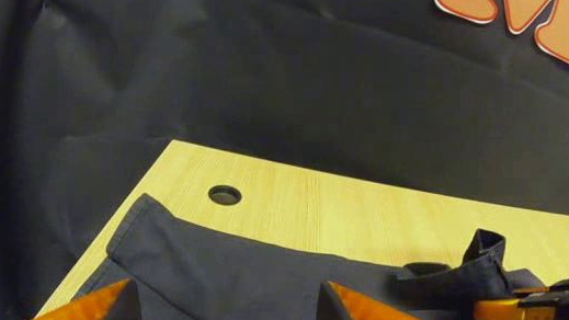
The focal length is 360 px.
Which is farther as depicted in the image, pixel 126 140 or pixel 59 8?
pixel 126 140

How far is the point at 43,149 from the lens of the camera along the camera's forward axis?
0.674 metres

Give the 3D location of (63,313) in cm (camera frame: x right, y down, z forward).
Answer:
(-7.8, 6.6, 9.8)

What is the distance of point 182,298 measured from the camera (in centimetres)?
36.8

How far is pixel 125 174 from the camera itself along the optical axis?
0.819 meters

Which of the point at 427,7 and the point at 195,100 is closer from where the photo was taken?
the point at 427,7

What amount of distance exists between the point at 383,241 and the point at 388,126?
25.1cm

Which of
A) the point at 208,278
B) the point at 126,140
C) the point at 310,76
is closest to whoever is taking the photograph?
the point at 208,278

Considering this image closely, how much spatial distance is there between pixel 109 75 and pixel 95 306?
698mm

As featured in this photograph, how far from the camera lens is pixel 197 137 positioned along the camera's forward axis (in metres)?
0.764

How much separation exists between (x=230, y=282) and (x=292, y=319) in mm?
94

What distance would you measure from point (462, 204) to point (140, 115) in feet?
2.541

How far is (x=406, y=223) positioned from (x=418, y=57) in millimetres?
339

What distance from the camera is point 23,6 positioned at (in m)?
0.477

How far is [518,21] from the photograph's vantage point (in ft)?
1.513

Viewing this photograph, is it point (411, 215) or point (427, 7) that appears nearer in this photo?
point (427, 7)

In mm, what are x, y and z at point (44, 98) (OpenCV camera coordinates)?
(-528, -152, 633)

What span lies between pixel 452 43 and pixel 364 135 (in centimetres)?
26.7

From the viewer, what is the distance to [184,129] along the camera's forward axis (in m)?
0.757

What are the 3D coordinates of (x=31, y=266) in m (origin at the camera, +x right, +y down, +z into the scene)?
(-0.658, 0.342, 0.717)

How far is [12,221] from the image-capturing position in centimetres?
62.2

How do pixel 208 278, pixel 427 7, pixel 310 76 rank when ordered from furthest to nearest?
pixel 310 76 > pixel 427 7 > pixel 208 278

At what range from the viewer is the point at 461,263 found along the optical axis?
0.542 m
